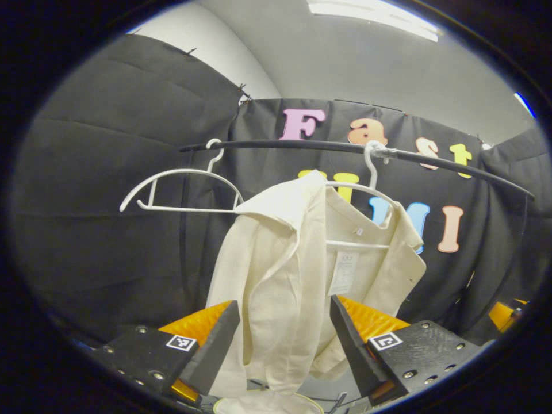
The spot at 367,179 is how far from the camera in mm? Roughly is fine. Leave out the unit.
915
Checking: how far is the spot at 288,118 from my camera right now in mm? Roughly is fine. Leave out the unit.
1119
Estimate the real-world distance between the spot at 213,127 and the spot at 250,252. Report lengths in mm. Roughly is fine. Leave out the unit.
1119
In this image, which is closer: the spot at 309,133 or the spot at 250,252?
spot at 250,252
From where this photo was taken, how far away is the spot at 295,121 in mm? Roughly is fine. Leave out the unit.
1103
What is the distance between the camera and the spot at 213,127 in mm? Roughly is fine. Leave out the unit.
1042
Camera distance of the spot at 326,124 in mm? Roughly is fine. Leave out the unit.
1051
